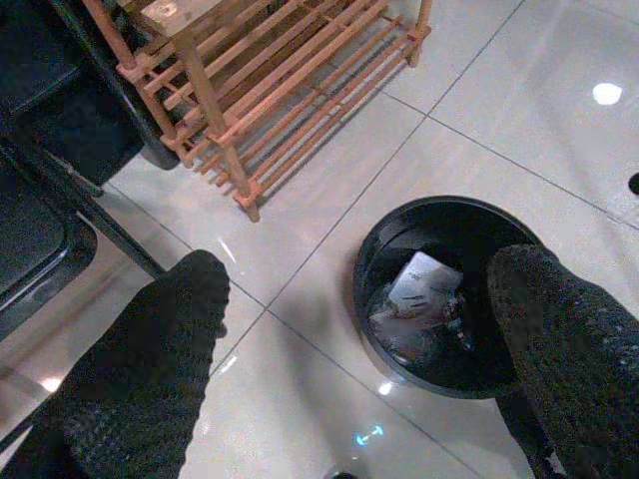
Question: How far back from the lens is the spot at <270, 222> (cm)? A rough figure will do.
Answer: The camera is 79 centimetres from the spot at <270, 222>.

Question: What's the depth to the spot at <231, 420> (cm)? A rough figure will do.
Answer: Roughly 66 centimetres from the viewpoint.

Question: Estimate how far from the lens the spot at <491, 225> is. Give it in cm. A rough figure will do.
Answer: 55 centimetres or so.

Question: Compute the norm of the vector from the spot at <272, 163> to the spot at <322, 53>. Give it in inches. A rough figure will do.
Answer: 8 inches

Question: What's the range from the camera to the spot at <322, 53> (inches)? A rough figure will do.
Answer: Somewhere near 24 inches.

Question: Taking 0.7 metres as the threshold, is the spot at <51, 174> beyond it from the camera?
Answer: nope

